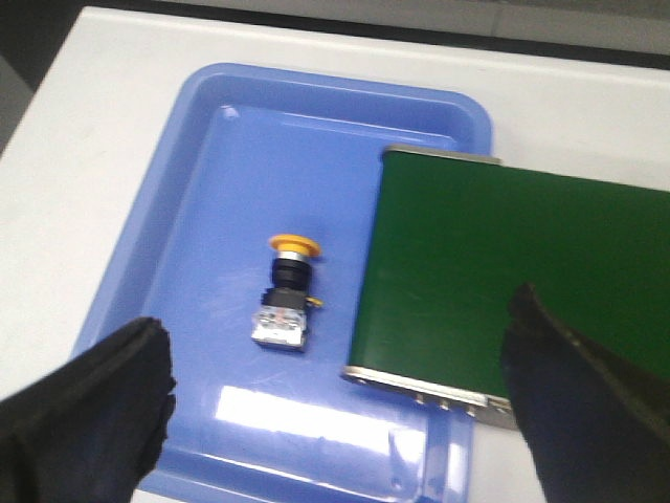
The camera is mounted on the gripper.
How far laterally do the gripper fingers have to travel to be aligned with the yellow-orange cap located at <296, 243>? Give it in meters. Left: 0.024 m.
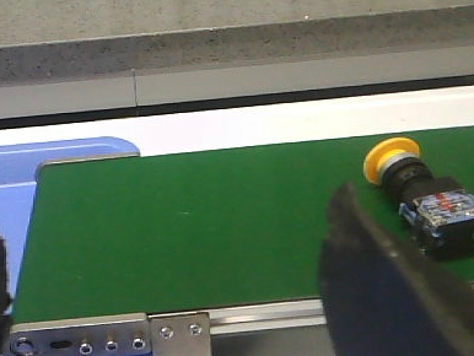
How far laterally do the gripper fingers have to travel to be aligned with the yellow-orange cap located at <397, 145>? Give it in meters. Right: 0.160 m.
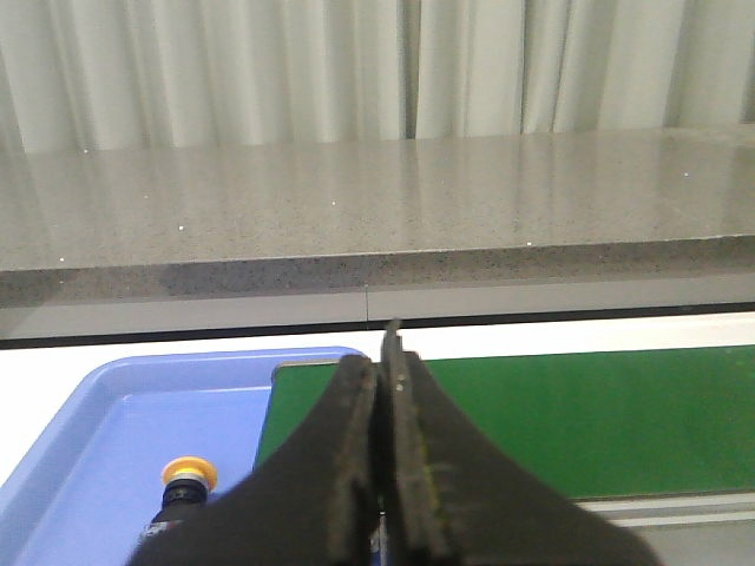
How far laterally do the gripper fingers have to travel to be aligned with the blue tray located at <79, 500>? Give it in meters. Left: 0.213 m.
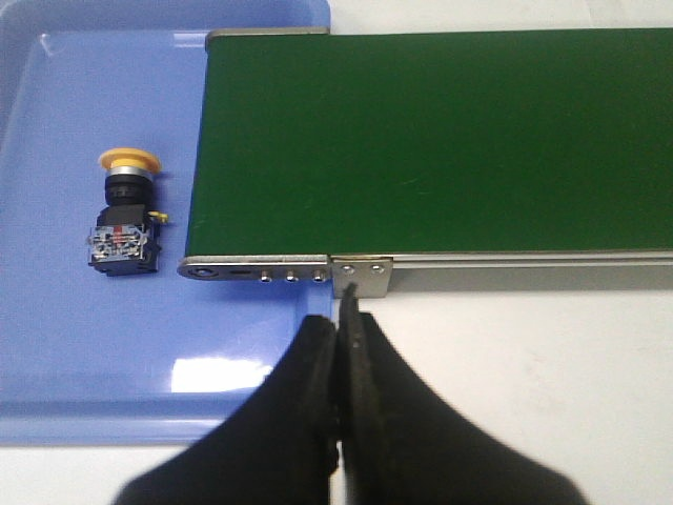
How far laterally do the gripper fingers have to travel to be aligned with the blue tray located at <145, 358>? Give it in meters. Left: 0.113 m.
